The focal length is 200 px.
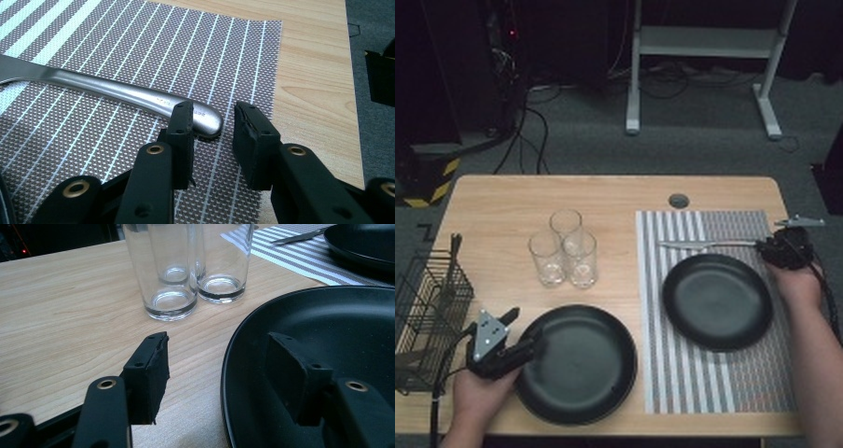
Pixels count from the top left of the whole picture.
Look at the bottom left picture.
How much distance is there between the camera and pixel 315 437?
9.5cm

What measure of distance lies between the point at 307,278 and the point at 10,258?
1748 mm

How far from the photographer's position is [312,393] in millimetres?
69

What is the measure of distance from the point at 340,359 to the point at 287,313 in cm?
5.1

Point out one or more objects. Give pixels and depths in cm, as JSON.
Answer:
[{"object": "bare wooden table", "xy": [56, 317], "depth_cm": 22.0}]

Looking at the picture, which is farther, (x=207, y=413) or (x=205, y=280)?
(x=205, y=280)

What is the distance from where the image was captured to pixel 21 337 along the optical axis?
0.197 meters

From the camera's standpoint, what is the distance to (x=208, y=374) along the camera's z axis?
154 millimetres

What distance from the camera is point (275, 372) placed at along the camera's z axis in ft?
0.294

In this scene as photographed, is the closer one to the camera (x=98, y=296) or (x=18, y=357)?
(x=18, y=357)

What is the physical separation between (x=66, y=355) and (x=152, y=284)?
0.098 meters

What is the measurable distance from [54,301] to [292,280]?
29.8 cm

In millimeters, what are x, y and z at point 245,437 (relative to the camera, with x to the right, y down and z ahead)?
(21, 44, 89)

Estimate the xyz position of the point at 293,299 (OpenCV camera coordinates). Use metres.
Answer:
(0.076, -0.030, 0.163)

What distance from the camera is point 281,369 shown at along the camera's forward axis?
0.085 m

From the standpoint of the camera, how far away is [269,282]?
0.258 m

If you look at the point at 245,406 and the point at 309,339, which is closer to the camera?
the point at 245,406

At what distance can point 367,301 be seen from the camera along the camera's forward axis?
167 millimetres
